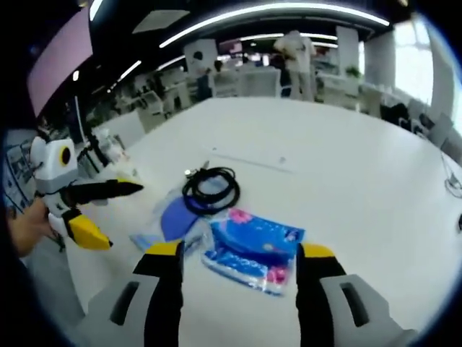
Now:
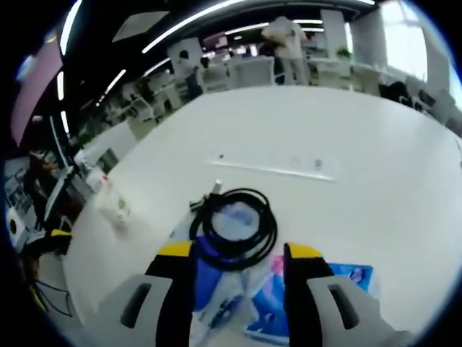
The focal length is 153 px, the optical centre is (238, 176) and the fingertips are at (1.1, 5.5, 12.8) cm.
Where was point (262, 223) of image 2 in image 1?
[229, 187]
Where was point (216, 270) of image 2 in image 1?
[195, 215]
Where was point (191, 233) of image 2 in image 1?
[183, 193]
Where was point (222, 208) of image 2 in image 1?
[207, 178]
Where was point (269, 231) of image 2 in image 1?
[231, 190]
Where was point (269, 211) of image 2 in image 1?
[234, 180]
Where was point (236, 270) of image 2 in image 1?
[207, 214]
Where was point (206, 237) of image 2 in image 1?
[193, 195]
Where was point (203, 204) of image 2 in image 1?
[195, 174]
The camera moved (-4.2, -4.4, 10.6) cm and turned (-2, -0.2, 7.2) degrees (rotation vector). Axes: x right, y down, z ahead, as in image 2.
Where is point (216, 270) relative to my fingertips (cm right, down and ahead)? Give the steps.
Match in image 1: (195, 215)
Lens distortion: too large to triangulate
Depth ~ 15.7 cm
Right of the camera ~ -2.6 cm
Down from the camera ~ 11.3 cm
From the fingertips = (right, down, depth) - fingertips = (-2.6, 11.3, 15.7) - (1.1, 5.5, 12.8) = (-3.7, 5.8, 2.9) cm
Between the fingers? no
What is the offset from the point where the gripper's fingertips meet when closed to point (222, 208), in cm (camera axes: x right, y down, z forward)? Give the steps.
Match in image 1: (207, 178)
Lens distortion: small
Corrected for the turn = (207, 178) rotated by (2, 0.2, -7.2) degrees = (208, 177)
Parallax in y = 177 - 208 = -31 px
Pixels from centre = 177 - 176 = 1 px
Depth = (focal length * move down - pixels from centre * move ahead) / parallax = (153 * (-4.4) - 1 * 10.6) / (-31) = (-673.2 - 10.6) / (-31) = -683.8 / (-31) = 22.1 cm
Right of the camera = (x - centre x) * depth / focal length = (222 - 238) * 22.1 / 153 = -2.3 cm
Down from the camera = (y - centre y) * depth / focal length = (208 - 176) * 22.1 / 153 = 4.6 cm
From the fingertips = (right, down, depth) - fingertips = (-2.3, 4.6, 22.1) - (1.1, 5.5, 12.8) = (-3.4, -0.9, 9.3) cm
Between the fingers? no
